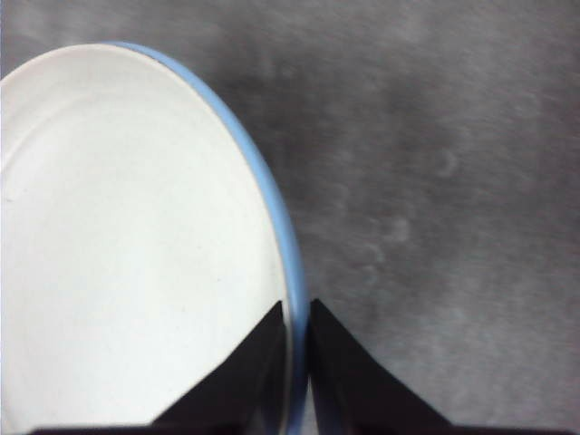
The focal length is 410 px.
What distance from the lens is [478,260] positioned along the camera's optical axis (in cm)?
20.6

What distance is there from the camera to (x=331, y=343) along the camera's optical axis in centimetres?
9.4

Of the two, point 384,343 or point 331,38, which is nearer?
point 384,343

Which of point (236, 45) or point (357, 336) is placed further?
point (236, 45)

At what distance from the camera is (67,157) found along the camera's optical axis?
16.5cm

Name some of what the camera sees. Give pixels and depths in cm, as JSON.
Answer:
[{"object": "white plate", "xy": [127, 236], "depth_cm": 14.9}]

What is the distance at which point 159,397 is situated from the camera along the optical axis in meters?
0.15

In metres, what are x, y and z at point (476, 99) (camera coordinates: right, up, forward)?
(0.094, 0.061, 0.216)

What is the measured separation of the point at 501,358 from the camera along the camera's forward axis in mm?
198

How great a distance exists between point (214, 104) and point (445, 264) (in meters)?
0.15

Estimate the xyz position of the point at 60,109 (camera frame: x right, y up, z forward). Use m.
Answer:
(-0.091, 0.041, 0.157)

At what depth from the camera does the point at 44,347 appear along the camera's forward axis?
17.3 centimetres

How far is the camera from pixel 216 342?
0.440 ft

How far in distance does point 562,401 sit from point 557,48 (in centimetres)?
17.1

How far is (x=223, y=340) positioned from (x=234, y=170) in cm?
5.5

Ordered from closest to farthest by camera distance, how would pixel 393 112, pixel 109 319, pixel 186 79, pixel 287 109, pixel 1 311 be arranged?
1. pixel 186 79
2. pixel 109 319
3. pixel 1 311
4. pixel 393 112
5. pixel 287 109

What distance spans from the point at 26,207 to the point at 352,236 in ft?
0.51

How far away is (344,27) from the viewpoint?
0.24 metres
